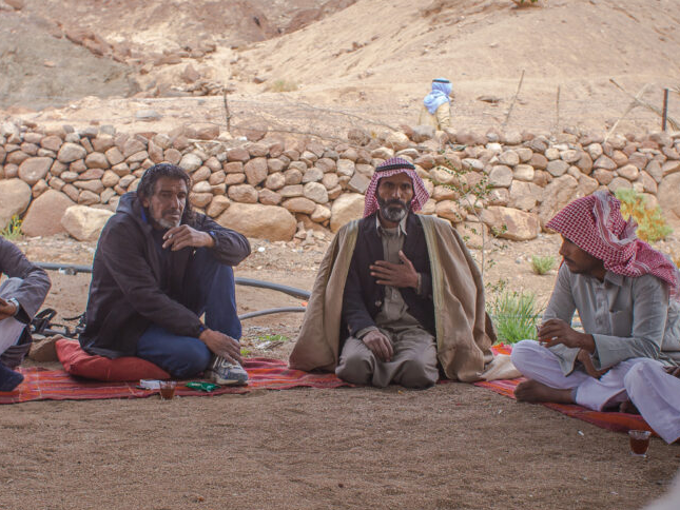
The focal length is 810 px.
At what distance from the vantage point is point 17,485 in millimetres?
3308

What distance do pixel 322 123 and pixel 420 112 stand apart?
3750 mm

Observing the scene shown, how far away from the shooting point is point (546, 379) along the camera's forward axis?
4865 millimetres

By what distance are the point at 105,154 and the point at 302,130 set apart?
3.51 metres

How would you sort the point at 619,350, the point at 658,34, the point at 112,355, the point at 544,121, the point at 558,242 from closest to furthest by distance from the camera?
the point at 619,350 → the point at 112,355 → the point at 558,242 → the point at 544,121 → the point at 658,34

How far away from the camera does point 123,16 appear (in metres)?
35.6

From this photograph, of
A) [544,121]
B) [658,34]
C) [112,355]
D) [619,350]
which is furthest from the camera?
[658,34]

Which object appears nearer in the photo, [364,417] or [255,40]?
[364,417]

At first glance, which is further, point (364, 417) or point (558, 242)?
point (558, 242)

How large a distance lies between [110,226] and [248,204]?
6523 millimetres

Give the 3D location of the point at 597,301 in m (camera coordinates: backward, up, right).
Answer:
(-4.75, -0.28, 1.51)

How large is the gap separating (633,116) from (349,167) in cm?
1049

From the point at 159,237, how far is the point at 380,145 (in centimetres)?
816

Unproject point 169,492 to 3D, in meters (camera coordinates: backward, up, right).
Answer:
(-3.26, -0.97, -0.69)

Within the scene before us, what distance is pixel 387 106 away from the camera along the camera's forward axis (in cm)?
1933

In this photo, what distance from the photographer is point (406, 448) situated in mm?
3943

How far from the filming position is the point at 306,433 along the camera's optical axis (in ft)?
13.8

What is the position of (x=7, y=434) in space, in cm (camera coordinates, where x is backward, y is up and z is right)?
(-408, -91, -169)

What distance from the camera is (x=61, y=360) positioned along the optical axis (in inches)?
225

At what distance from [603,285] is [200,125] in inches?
391

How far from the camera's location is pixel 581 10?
29.7m

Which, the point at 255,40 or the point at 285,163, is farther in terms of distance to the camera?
the point at 255,40

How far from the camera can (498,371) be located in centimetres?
573
